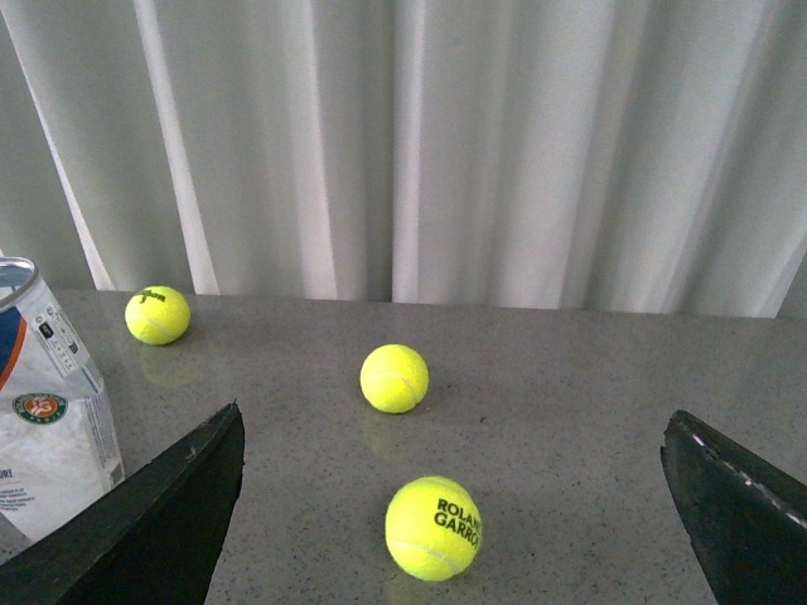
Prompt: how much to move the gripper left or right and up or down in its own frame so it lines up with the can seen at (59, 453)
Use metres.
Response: left: 0.230, down: 0.171

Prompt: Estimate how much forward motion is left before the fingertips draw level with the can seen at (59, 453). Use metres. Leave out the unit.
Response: 0.153

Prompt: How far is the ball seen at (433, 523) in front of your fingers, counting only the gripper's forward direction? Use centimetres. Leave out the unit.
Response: 14.2

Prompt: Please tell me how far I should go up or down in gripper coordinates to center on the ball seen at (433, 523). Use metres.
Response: down: 0.222

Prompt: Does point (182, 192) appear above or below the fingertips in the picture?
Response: above

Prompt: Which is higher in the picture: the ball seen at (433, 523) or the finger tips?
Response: the finger tips

